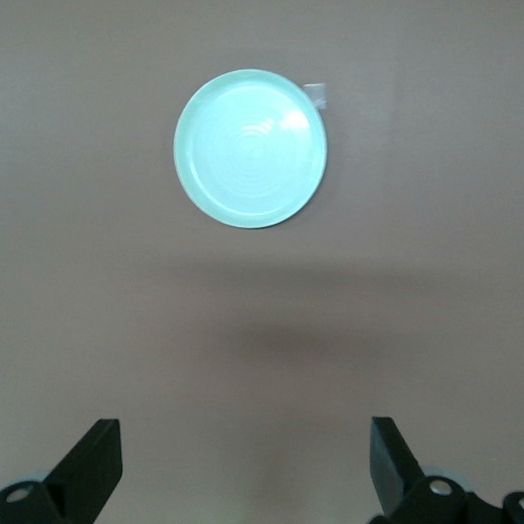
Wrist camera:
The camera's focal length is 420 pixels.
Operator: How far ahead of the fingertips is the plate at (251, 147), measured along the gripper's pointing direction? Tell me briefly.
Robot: Roughly 37.3 cm.
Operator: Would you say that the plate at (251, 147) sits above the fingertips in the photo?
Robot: Yes.
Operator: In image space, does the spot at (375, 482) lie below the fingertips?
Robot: Yes.
